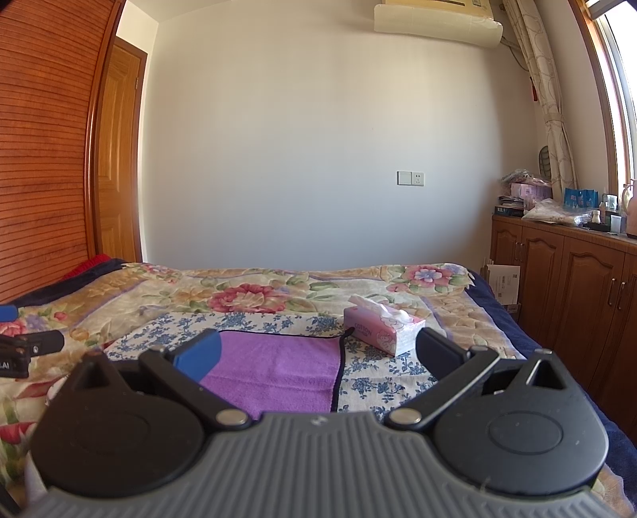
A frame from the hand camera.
the spot at (324,362) depth from viewpoint (cm)	50
viewer distance to the spot at (119,261) (cm)	106
est. distance the spot at (119,187) to the spot at (119,261) (cm)	92
viewer distance to the spot at (313,177) (cm)	176
the spot at (187,321) depth from viewpoint (cm)	67
the spot at (301,80) vs the spot at (336,392) farther	spot at (301,80)
